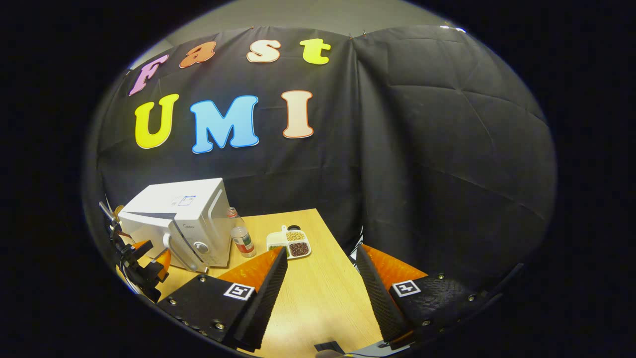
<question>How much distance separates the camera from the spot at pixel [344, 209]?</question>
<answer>1045 millimeters</answer>
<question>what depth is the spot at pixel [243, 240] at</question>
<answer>465 millimeters</answer>
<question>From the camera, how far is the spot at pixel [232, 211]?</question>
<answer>431 millimeters</answer>
